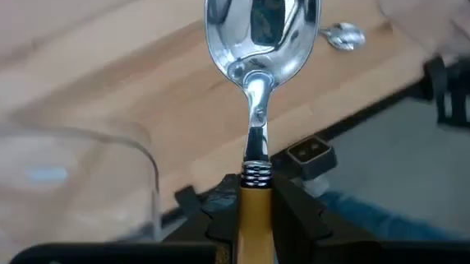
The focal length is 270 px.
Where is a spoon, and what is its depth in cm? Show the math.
Position in the image: (343, 34)
Edges: (329, 42), (361, 30)
Span in pixels = √((361 - 329)² + (42 - 30)²) = 34 px
Real span ≈ 4.0 cm
Depth = focal length × real span / span in pixels = 270 × 4.0 / 34 = 31.8 cm
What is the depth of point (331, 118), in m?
0.356
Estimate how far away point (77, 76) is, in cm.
27.6
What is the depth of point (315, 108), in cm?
34.7
